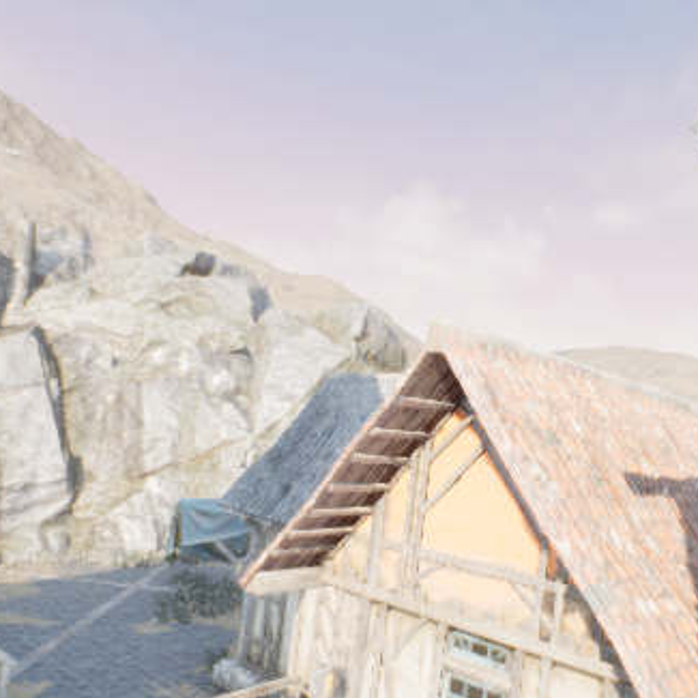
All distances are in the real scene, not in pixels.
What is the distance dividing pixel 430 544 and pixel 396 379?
7150 mm

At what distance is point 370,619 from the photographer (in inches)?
317

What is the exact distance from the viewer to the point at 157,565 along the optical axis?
2301 cm

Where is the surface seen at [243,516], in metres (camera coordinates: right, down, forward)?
(-1.95, 3.31, 13.39)

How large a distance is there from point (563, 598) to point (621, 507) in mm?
1176

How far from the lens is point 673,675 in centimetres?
484

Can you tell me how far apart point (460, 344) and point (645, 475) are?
3137 millimetres

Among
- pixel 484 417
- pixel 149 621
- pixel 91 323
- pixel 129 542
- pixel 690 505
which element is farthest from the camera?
pixel 91 323

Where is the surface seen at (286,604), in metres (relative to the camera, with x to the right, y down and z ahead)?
(-1.10, 4.82, 12.67)

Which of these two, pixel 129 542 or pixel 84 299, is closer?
pixel 129 542

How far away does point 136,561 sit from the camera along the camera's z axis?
2342 cm

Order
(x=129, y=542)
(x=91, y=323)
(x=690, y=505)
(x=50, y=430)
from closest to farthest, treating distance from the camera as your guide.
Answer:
(x=690, y=505) → (x=129, y=542) → (x=50, y=430) → (x=91, y=323)

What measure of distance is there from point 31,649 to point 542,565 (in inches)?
486

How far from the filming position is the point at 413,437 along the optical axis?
7.40 m

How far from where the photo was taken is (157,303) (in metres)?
42.7

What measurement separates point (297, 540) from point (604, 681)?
11.8 feet

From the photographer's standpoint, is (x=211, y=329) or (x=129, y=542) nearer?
(x=129, y=542)

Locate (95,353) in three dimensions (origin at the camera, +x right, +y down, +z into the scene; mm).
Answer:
(-13919, 542, 41073)

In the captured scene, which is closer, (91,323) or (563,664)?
(563,664)

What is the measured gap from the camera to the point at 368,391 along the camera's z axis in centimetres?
1459

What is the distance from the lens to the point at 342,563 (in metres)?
8.27

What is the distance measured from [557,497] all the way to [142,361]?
36897mm

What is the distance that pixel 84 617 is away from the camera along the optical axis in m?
16.9
